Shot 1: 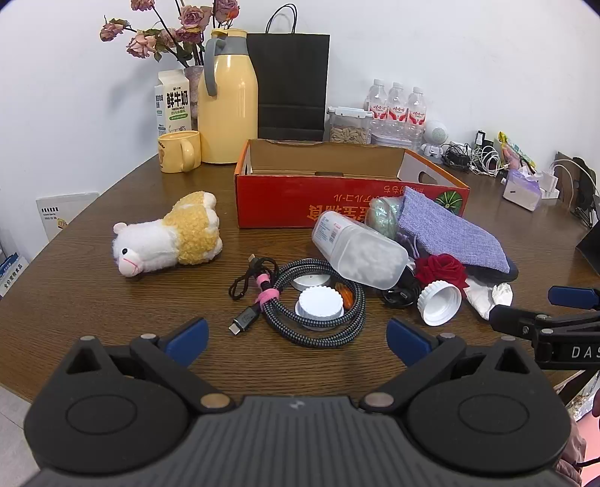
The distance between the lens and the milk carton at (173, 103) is 564 mm.
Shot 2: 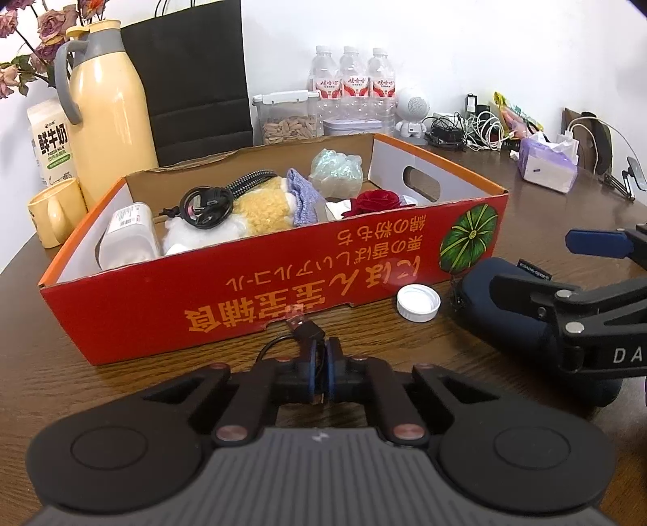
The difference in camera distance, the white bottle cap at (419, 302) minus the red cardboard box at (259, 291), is 28 mm.
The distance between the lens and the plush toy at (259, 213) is 212 mm.
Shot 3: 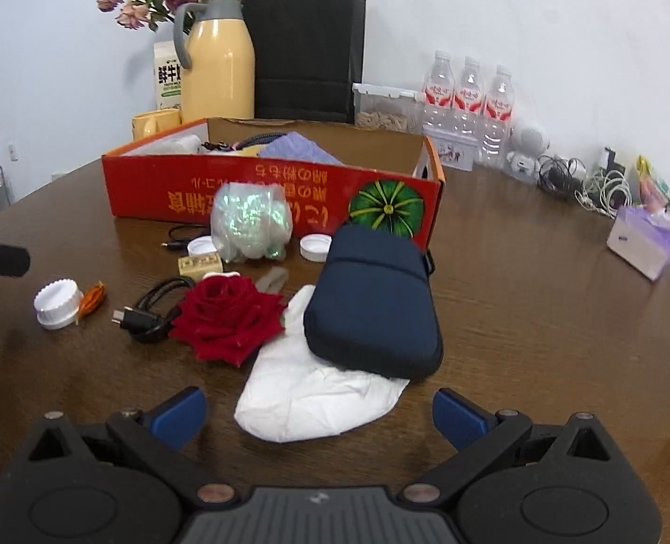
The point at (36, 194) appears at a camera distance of 416 mm.
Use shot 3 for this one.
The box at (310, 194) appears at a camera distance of 273 mm.
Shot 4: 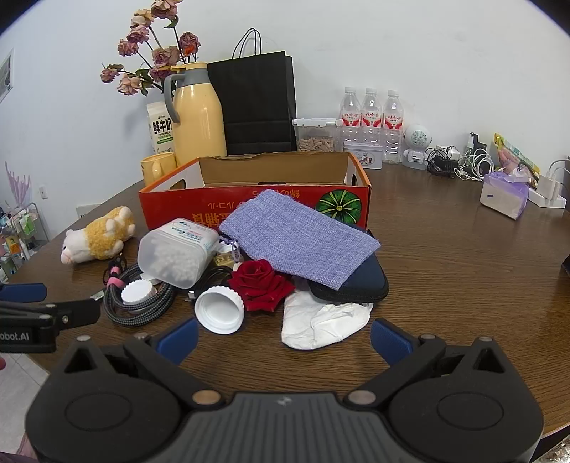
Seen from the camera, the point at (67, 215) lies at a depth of 1157 mm.
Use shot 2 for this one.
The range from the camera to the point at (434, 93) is 632 mm.
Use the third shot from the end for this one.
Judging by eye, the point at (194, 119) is 456 mm from the camera.
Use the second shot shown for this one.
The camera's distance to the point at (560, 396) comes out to 131 mm.
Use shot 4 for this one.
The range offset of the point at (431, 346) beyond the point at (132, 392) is 26 mm.
